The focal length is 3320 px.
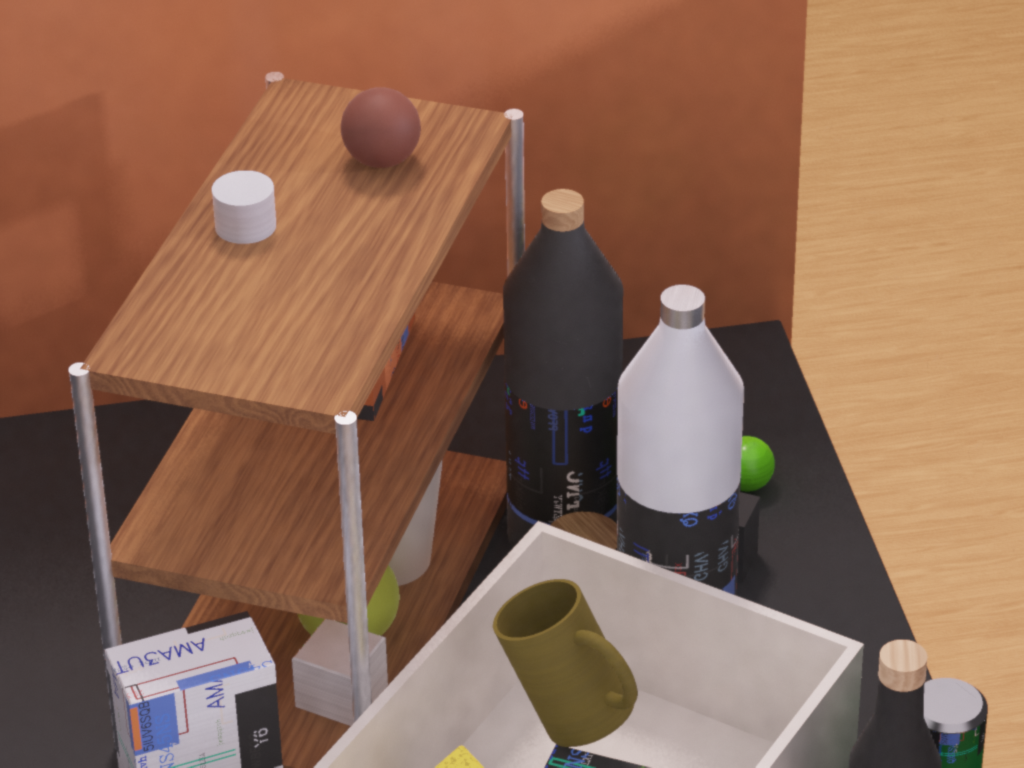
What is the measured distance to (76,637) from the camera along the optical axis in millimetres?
2475

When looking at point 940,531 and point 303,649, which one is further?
point 940,531

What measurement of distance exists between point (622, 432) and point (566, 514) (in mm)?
179

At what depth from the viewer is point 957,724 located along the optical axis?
2196 millimetres

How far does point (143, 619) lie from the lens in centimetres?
248.9

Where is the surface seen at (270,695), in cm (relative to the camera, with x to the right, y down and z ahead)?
(-16.0, 20.7, 220.3)

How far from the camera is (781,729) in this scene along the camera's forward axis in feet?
7.739

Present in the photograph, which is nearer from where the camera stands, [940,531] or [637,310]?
[637,310]

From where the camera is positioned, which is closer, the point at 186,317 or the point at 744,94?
the point at 186,317

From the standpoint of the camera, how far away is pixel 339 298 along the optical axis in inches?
87.76

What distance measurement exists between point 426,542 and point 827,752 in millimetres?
369

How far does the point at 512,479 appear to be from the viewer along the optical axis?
2503 millimetres

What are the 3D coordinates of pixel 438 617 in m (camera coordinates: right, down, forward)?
(-0.055, 0.173, 2.464)

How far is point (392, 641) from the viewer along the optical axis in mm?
2444

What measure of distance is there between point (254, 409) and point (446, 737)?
32.9 centimetres

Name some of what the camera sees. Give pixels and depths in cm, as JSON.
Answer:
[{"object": "ball", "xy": [380, 127], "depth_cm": 231.2}, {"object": "cube", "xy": [332, 672], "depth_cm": 234.8}]

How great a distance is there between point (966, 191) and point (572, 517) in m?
2.123

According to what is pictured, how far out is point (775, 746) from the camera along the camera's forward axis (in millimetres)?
2201
